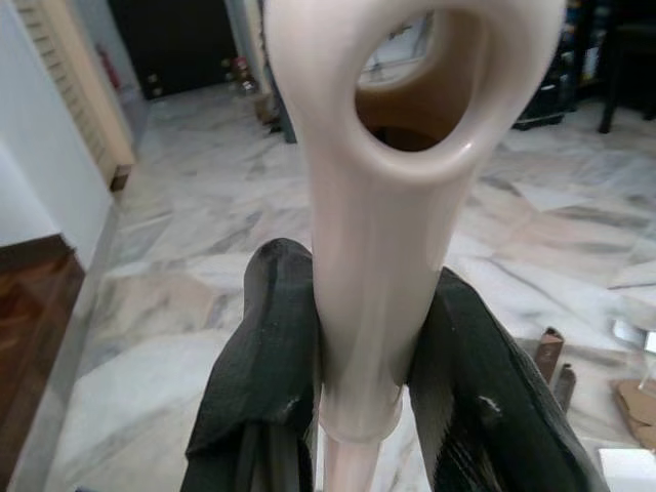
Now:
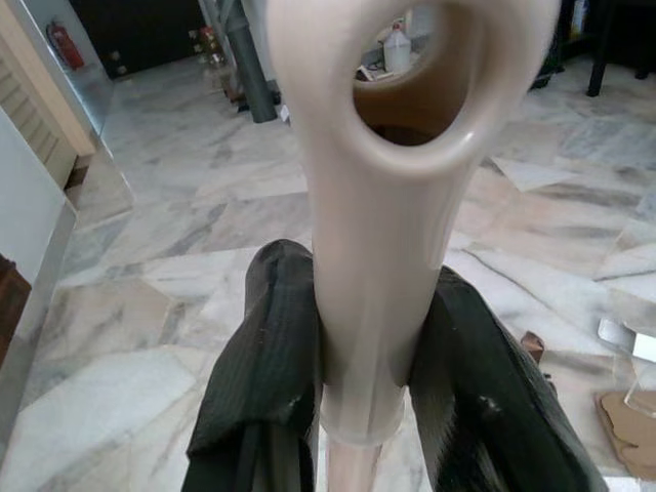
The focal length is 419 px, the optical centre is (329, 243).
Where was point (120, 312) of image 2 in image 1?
[166, 300]
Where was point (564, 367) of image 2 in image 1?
[582, 359]
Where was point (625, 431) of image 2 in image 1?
[640, 413]
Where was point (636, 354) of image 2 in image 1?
[648, 349]
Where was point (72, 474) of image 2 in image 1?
[129, 433]
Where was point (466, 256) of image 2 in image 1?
[488, 264]
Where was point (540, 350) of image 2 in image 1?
[560, 342]
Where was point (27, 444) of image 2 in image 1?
[85, 407]
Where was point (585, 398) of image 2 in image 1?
[603, 385]
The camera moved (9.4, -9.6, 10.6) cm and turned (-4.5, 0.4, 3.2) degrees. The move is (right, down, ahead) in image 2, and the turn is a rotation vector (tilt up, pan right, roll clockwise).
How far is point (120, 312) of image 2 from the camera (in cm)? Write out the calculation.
In image 1: (166, 300)
Lens distortion: small
Corrected for the turn = (166, 300) rotated by (4.5, -0.4, -3.2) degrees = (167, 276)
Parallax in x = 167 - 120 = 47 px
Pixels from centre = 167 - 329 = -162 px
Depth = (focal length × move right - pixels from centre × move ahead) / parallax = (419 × 9.4 - (-162) × 10.6) / 47 = (3938.6 - (-1717.2)) / 47 = 5655.8 / 47 = 120.3 cm
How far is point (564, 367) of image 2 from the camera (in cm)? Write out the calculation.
In image 1: (582, 359)
Lens distortion: small
Corrected for the turn = (582, 359) rotated by (4.5, -0.4, -3.2) degrees = (579, 310)
Parallax in y = 310 - 367 = -57 px
Pixels from centre = 310 - 243 = 67 px
Depth = (focal length × move down - pixels from centre × move ahead) / parallax = (419 × (-9.6) - 67 × 10.6) / (-57) = (-4022.4 - 710.2) / (-57) = -4732.6 / (-57) = 83.0 cm
